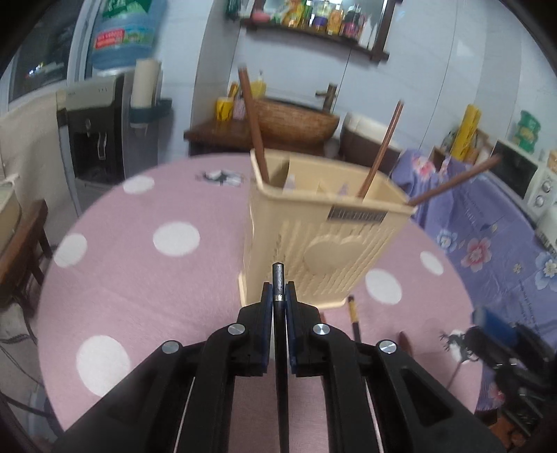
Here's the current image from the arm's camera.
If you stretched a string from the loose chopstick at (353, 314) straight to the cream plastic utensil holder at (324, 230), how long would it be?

5.9 in

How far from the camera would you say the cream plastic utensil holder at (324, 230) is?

6.0 in

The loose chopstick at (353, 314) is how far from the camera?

9.6 in

